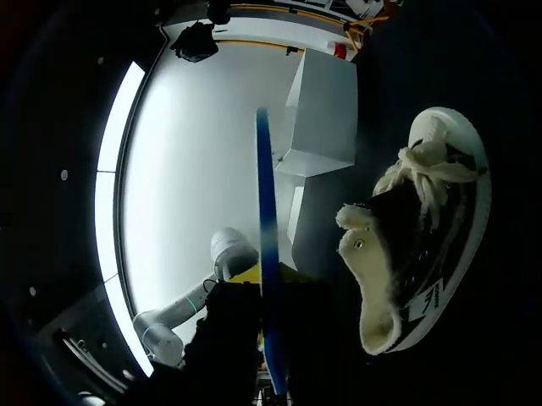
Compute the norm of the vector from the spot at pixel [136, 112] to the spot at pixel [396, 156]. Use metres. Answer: 2.37
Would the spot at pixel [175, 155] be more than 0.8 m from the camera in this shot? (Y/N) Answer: Y
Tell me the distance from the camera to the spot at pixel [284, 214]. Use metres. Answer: 1.67
